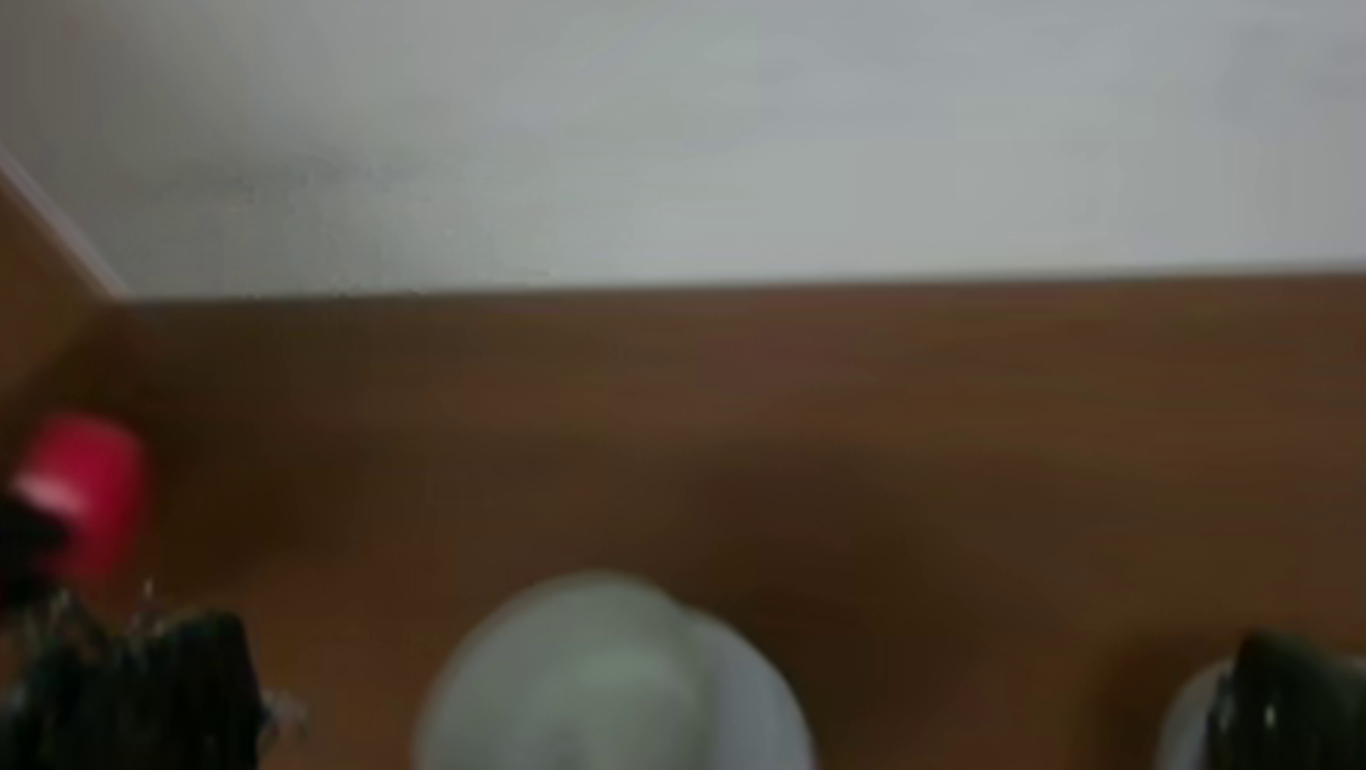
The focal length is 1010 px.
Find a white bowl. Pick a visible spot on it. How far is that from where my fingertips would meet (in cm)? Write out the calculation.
Where the fingertips would meet: at (746, 668), depth ≈ 9.5 cm
White bowl: at (560, 740), depth ≈ 43.0 cm
Ahead = object depth − fingertip depth = 43.0 − 9.5 = 33.5 cm
Right of the fingertips ≈ -8.1 cm
Down from the fingertips ≈ 15.4 cm
Straight-line distance = √(ahead² + right² + down²) = √(33.5² + (-8.1)² + 15.4²) = 37.7 cm
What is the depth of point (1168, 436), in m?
0.512
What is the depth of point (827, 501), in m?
0.545
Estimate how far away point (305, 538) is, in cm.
65.0
